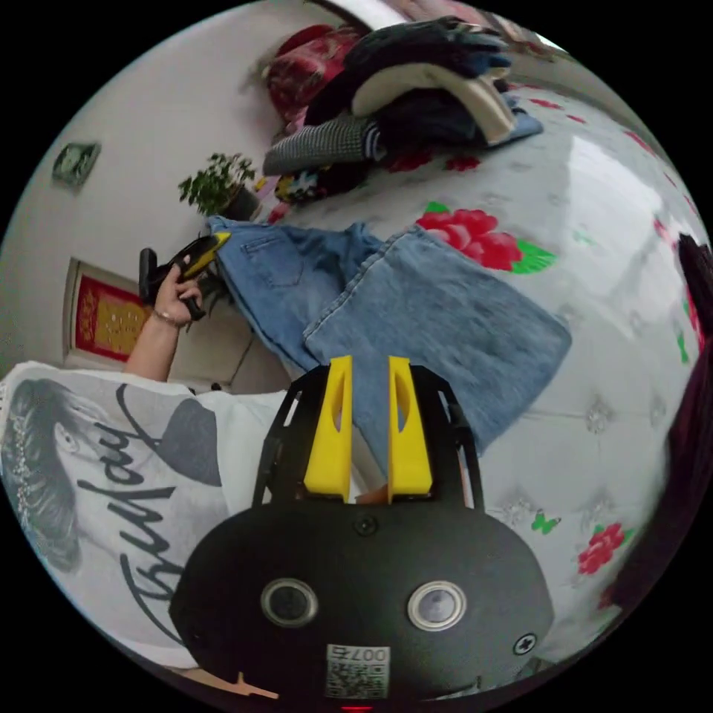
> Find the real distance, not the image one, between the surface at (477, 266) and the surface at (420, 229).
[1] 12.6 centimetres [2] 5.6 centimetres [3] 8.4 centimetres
[1] 12.6 centimetres
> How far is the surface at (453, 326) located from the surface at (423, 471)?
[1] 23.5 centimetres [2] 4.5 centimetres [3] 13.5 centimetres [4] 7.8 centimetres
[1] 23.5 centimetres
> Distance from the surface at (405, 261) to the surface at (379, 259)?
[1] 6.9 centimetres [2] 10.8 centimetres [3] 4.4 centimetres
[3] 4.4 centimetres
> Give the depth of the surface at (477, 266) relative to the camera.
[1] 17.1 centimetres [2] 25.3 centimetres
[2] 25.3 centimetres
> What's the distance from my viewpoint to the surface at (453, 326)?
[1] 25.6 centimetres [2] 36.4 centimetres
[1] 25.6 centimetres
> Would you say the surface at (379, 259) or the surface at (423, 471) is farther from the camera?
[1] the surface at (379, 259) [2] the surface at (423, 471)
[1] the surface at (379, 259)
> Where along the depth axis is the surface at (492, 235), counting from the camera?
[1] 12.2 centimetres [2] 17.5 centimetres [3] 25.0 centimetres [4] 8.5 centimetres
[3] 25.0 centimetres
